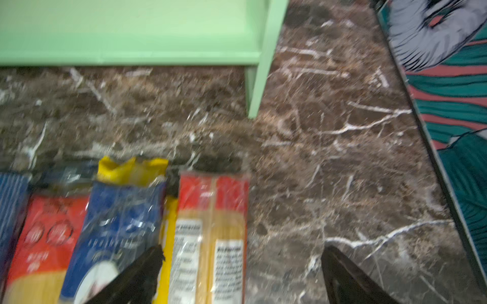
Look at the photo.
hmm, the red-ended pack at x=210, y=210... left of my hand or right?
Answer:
Left, I think.
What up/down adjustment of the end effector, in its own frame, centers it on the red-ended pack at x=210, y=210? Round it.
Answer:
Move 0.05 m down.
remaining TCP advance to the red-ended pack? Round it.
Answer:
Estimated 0.08 m.
